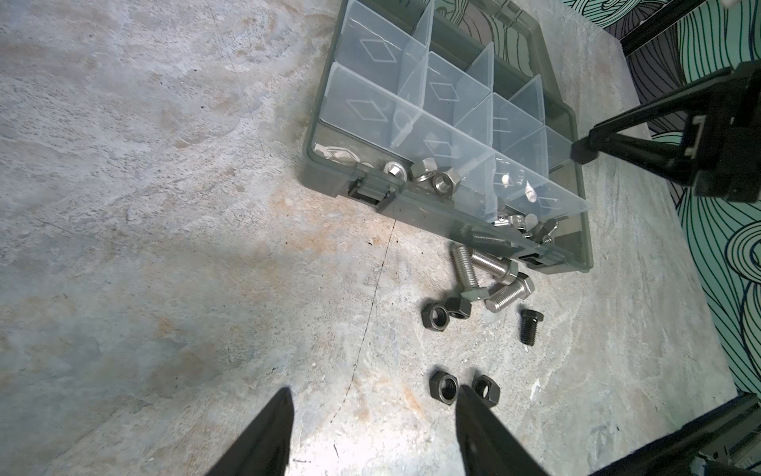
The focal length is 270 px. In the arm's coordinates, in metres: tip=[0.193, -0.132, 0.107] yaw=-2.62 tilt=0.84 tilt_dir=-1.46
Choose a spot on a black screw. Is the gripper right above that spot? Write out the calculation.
Black screw: at (529, 327)
Going straight down, the gripper lands at: (311, 364)
Gap right in the image ~ 0.213 m
Gap up in the image ~ 0.022 m
Image right, in the arm's axes = (cos(yaw), sin(yaw)) = (cos(-2.62), sin(-2.62)) = (-0.867, -0.498)
Image up, in the arm's axes = (-sin(yaw), cos(yaw)) = (0.498, -0.867)
Move = gap right * image right + gap up * image up = 0.213 * (-0.867, -0.498) + 0.022 * (0.498, -0.867) = (-0.174, -0.125) m
New position = tip + move = (0.193, -0.132) + (-0.174, -0.125) = (0.019, -0.257) m
Length of the move = sqrt((-0.174)**2 + (-0.125)**2) = 0.214 m
Lined up (within 0.02 m)? 0.214 >= 0.02, so no
